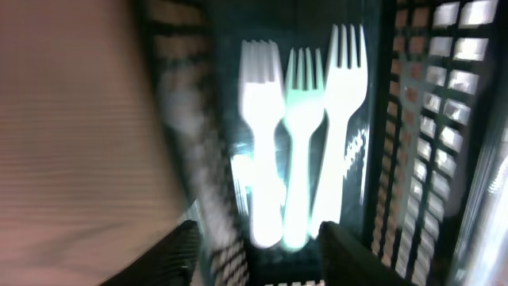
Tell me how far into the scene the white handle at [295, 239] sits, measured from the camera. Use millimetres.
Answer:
221 mm.
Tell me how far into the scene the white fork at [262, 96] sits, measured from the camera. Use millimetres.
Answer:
168 mm.
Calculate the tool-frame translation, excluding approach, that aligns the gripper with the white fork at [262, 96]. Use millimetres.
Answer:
Right by 5 mm; up by 26 mm.
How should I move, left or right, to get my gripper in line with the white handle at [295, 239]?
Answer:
Right.
